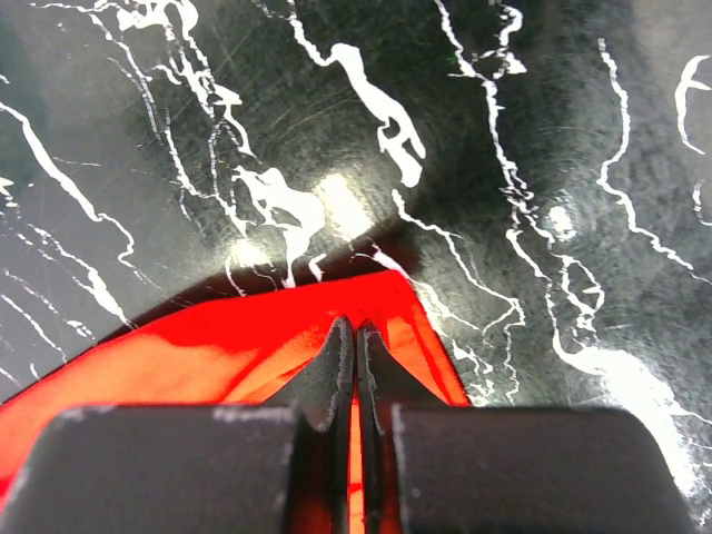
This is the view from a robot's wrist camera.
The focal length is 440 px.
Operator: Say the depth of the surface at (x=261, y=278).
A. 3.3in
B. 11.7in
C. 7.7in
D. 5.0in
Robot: C
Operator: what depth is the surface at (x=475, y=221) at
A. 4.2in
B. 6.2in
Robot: B
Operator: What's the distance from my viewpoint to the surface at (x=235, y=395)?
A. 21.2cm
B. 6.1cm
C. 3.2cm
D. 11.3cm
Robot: A
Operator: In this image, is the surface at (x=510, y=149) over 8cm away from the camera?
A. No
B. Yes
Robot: B
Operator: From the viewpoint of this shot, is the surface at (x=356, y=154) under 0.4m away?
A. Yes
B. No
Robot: A
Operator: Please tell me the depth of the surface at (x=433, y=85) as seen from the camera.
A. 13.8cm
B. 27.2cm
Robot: A
